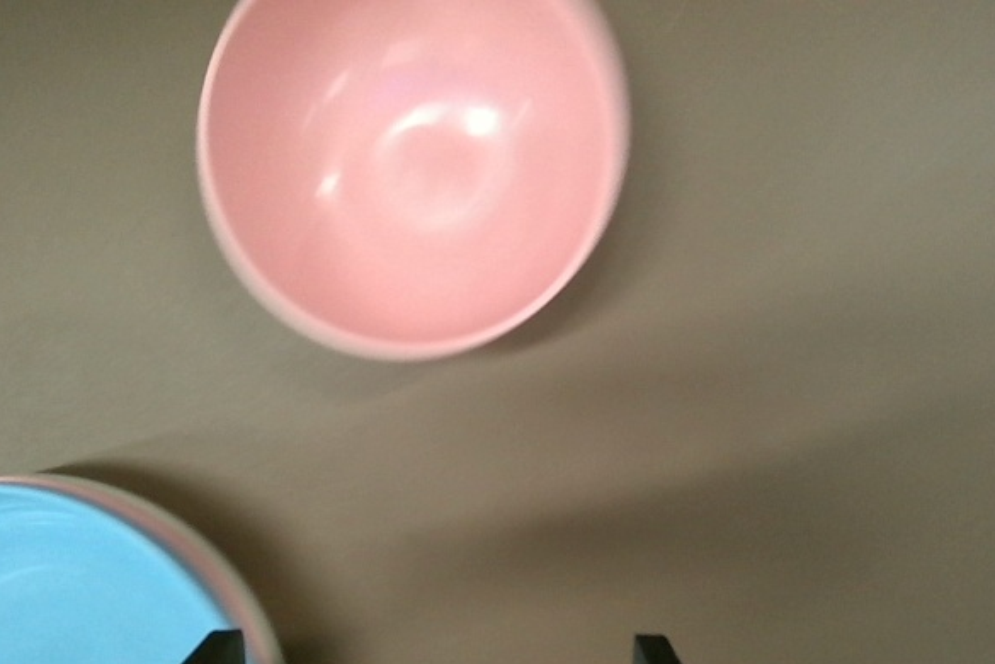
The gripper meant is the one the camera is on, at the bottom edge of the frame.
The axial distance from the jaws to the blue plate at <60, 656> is 119 millimetres.
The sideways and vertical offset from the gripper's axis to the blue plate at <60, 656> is 177 millimetres to the left and 62 millimetres down.
